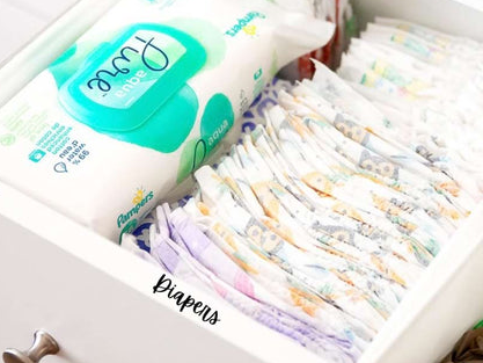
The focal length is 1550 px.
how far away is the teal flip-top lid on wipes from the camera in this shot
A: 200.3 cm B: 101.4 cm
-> B
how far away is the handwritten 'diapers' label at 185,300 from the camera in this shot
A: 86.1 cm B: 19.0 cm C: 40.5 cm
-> A
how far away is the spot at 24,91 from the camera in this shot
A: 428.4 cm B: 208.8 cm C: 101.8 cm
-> C
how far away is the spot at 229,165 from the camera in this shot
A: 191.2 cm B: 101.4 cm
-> B
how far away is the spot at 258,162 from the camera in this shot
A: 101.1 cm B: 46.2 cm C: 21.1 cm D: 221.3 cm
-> A
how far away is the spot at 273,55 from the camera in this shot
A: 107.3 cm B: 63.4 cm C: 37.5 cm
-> A
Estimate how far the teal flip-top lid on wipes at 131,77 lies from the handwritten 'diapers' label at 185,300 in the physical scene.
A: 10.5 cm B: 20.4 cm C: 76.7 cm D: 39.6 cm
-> B
